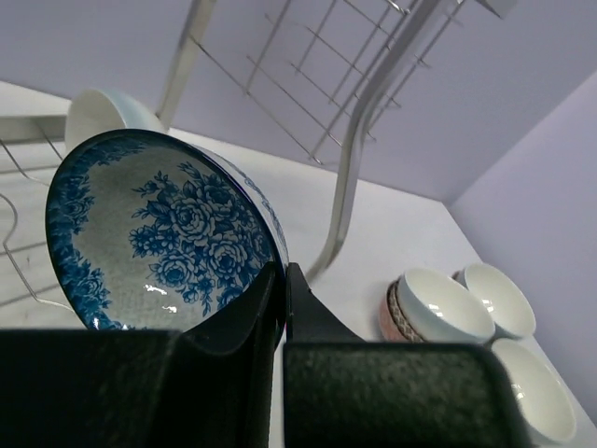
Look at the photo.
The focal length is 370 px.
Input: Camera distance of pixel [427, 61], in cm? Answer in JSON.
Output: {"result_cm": 60.1}
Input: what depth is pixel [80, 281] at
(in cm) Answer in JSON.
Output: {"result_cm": 17.0}
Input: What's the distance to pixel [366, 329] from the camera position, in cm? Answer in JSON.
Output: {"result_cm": 48.0}
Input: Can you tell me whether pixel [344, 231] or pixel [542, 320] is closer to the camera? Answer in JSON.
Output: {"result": "pixel [344, 231]"}
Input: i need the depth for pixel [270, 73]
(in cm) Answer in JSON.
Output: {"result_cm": 54.5}
